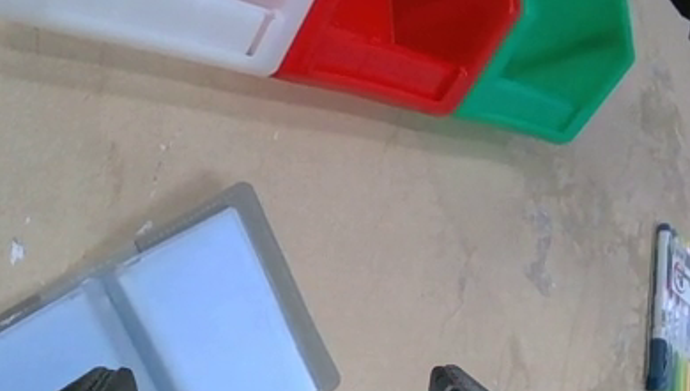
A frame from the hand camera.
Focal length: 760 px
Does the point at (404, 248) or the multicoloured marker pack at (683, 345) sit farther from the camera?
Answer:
the multicoloured marker pack at (683, 345)
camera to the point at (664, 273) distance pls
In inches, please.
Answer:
about 24.1 inches
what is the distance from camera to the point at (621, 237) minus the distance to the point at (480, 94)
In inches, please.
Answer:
about 7.0 inches
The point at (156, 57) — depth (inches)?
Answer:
about 12.9 inches
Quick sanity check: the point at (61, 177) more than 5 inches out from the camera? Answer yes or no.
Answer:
yes
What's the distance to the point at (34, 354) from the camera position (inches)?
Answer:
about 10.1 inches
